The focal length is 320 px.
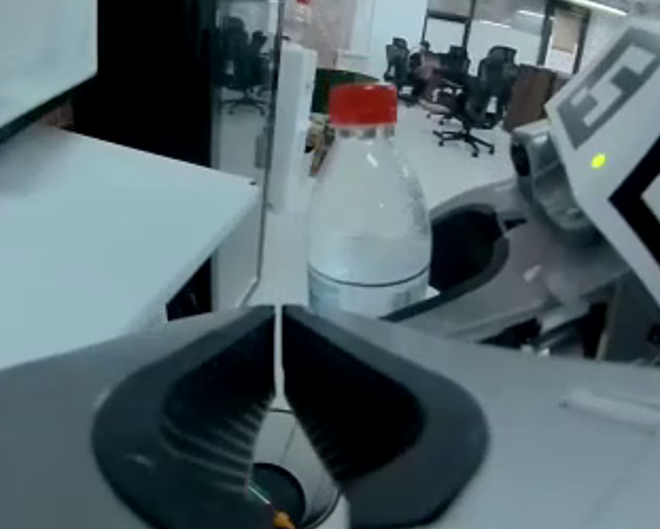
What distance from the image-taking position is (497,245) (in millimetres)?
147

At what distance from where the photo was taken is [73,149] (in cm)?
28.0

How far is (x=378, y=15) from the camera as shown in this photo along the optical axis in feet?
12.842

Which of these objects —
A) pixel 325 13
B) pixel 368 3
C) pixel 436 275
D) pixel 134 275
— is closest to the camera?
pixel 134 275

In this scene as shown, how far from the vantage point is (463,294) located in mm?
137

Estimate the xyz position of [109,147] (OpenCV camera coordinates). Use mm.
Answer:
(-263, -125, 307)

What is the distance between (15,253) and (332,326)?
21.0cm

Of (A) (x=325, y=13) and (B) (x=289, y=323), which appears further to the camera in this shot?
(A) (x=325, y=13)

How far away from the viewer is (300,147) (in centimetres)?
156.3

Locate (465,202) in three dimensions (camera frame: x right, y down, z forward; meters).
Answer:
(0.081, -0.033, 0.187)

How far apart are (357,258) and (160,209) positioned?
18.5 centimetres

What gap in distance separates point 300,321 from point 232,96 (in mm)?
587

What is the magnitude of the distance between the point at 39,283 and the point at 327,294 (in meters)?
0.167

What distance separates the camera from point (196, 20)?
38.8cm

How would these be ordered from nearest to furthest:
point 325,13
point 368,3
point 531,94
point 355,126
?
1. point 355,126
2. point 325,13
3. point 531,94
4. point 368,3

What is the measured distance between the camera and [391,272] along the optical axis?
150mm

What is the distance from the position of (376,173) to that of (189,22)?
496mm

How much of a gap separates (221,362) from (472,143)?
3.688m

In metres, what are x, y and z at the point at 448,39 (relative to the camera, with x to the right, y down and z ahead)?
(2.005, -3.273, 4.078)

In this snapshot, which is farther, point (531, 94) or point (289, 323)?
point (531, 94)

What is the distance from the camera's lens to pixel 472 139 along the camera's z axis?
3.213 meters

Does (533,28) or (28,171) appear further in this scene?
(533,28)

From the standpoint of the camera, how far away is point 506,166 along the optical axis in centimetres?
302.3
